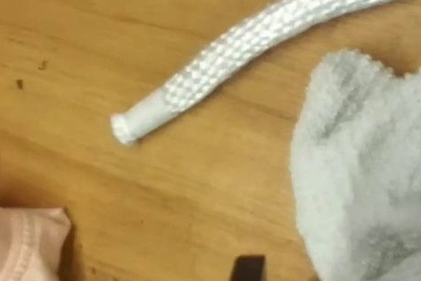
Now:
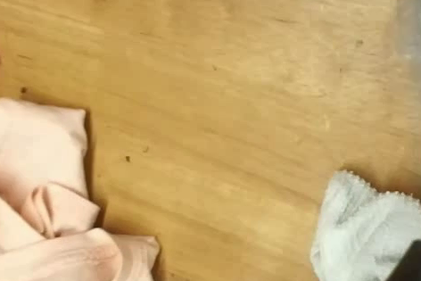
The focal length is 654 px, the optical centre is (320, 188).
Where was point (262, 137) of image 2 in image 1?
[212, 18]
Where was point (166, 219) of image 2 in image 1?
[79, 178]
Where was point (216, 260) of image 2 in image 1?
[154, 244]
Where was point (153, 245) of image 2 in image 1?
[59, 221]
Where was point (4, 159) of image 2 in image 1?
out of view
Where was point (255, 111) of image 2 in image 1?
out of view
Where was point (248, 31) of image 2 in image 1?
out of view
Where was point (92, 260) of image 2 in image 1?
out of view
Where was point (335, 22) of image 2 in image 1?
out of view
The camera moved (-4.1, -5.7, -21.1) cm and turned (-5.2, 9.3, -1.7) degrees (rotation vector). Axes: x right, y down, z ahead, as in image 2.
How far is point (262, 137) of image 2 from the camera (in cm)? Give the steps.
In image 1: (212, 18)
Lens distortion: small
With the camera's turn undone = (212, 18) rotated by (5.2, -9.3, 1.7) degrees = (100, -61)
Parallax in y = -61 - 137 = -198 px
Pixels from centre = -61 - 188 = -249 px
Depth = (focal length · move down - pixels from centre · move ahead) / parallax = (654 · (-5.7) - (-249) · (-21.1)) / (-198) = (-3727.8 - 5253.9) / (-198) = -8981.7 / (-198) = 45.4 cm
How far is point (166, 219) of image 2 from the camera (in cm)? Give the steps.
In image 1: (79, 178)
Lens distortion: small
With the camera's turn undone = (79, 178) rotated by (5.2, -9.3, 1.7) degrees = (-51, 106)
Parallax in x = -51 - 166 = -217 px
Pixels from centre = -51 - 320 = -371 px
Depth = (focal length · move right - pixels from centre · move ahead) / parallax = (654 · (-4.1) - (-371) · (-21.1)) / (-217) = (-2681.4 - 7828.1) / (-217) = -10509.5 / (-217) = 48.4 cm
